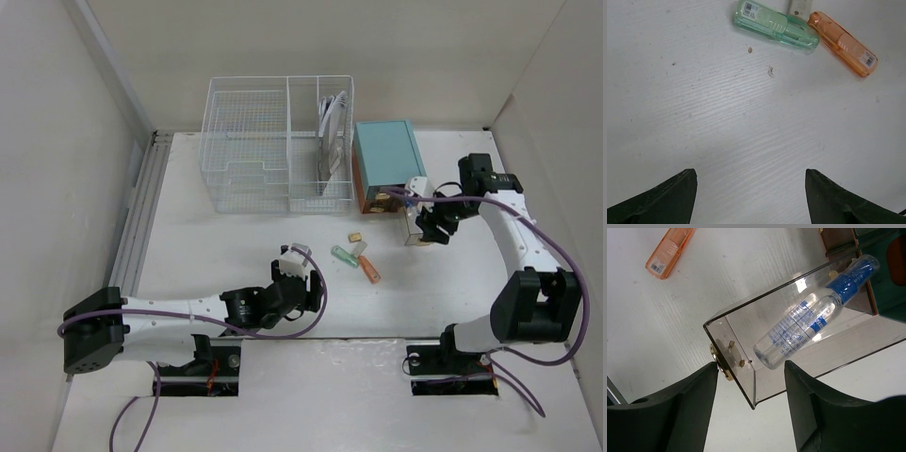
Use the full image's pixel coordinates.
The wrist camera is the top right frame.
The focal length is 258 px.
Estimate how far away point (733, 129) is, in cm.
22.5
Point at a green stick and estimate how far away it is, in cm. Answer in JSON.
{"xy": [775, 25], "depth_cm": 23.5}
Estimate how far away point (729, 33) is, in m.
0.23
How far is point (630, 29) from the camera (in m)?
0.21
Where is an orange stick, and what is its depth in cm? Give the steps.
Position in the image: (842, 43)
Edge pixels: (810, 17), (873, 71)
Apparent span = sqrt((873 - 810)^2 + (71 - 17)^2) = 83 px
True span ≈ 8.4 cm
Distance from the camera = focal length * true span / apparent span = 258 * 8.4 / 83 = 26.1 cm
